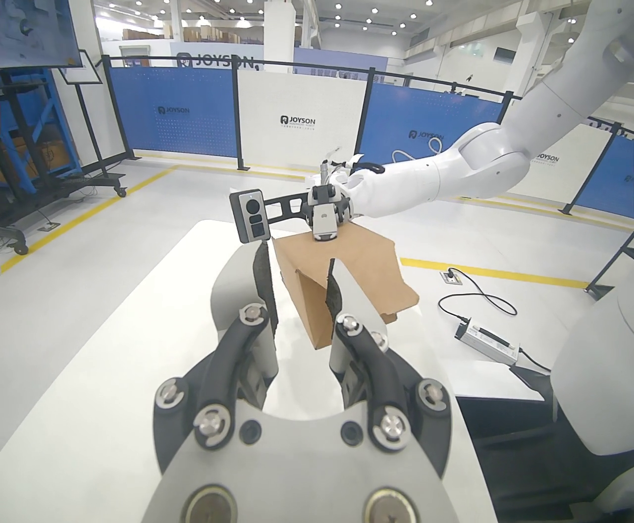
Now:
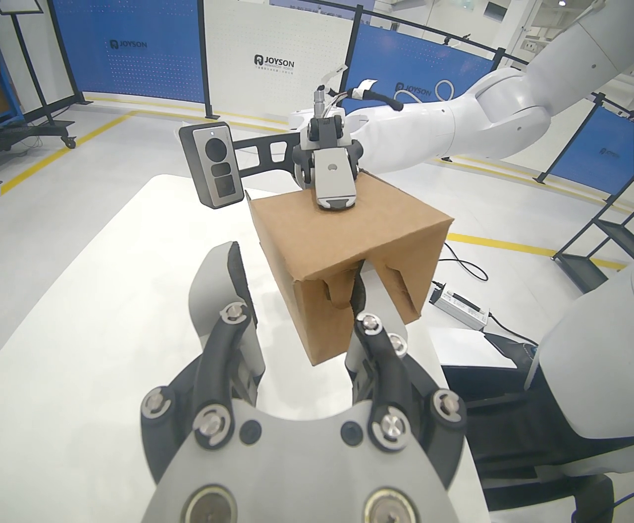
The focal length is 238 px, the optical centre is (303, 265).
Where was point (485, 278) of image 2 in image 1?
[514, 312]
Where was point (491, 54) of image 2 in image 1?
[500, 98]
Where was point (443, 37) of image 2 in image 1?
[452, 88]
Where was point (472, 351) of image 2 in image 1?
[495, 384]
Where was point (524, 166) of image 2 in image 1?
[547, 199]
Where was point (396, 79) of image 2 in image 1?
[410, 128]
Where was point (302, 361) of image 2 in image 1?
[322, 374]
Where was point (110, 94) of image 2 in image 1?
[157, 151]
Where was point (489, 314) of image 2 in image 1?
[520, 349]
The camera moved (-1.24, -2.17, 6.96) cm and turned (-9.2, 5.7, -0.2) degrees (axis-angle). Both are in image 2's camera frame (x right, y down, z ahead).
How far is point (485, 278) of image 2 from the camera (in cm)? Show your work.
In image 1: (514, 312)
Lens distortion: too large to triangulate
Estimated depth ≈ 146.1 cm
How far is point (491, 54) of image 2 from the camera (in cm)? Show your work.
In image 1: (500, 98)
Lens distortion: too large to triangulate
Estimated depth ≈ 218.0 cm
